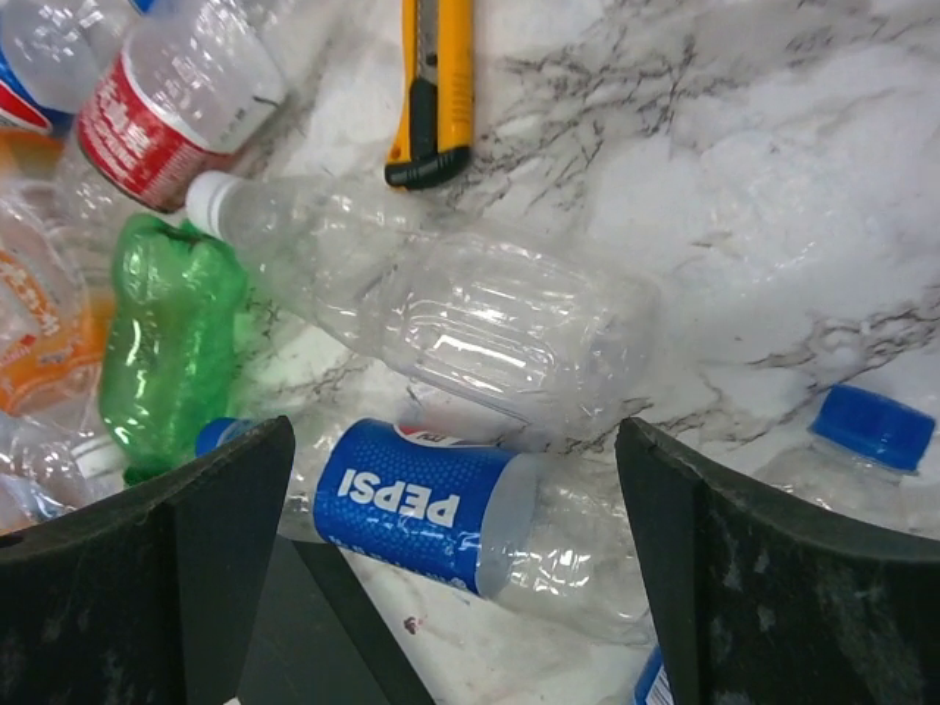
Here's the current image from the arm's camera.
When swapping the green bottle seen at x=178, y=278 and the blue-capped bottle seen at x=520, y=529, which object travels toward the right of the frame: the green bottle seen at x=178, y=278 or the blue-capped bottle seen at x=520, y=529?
The green bottle.
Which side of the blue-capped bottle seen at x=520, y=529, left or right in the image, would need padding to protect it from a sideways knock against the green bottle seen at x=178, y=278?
Left.
